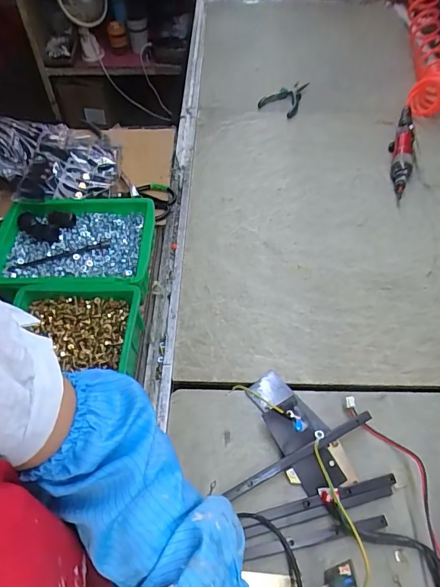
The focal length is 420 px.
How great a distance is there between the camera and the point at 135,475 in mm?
269

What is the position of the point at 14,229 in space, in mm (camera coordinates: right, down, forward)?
(-345, -108, 710)

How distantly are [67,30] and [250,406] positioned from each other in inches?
69.13

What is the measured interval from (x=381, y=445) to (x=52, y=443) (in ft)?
1.434

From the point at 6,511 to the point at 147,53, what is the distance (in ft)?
6.097

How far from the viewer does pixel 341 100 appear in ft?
3.490

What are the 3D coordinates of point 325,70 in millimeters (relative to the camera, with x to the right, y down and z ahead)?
(287, -603, 1147)

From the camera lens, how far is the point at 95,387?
11.82 inches

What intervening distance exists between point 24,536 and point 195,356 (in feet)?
1.389

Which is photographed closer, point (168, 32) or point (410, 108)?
point (410, 108)

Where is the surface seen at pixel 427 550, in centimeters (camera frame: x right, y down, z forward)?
(23.1, 28.7, 47.2)

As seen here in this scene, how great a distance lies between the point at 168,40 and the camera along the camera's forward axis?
165.5 centimetres

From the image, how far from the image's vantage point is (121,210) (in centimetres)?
72.0

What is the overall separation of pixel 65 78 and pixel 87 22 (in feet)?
0.882

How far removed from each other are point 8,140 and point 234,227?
17.42 inches

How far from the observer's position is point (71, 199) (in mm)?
726

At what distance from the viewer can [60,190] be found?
2.386ft

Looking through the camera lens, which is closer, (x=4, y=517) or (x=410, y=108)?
(x=4, y=517)

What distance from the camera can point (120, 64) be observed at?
1.745 meters

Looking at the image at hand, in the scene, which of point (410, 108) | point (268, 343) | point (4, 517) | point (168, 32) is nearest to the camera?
point (4, 517)

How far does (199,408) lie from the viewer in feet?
1.922

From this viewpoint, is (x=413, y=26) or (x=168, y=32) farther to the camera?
(x=168, y=32)

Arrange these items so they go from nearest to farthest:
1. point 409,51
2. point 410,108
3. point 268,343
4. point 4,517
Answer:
point 4,517 → point 268,343 → point 410,108 → point 409,51
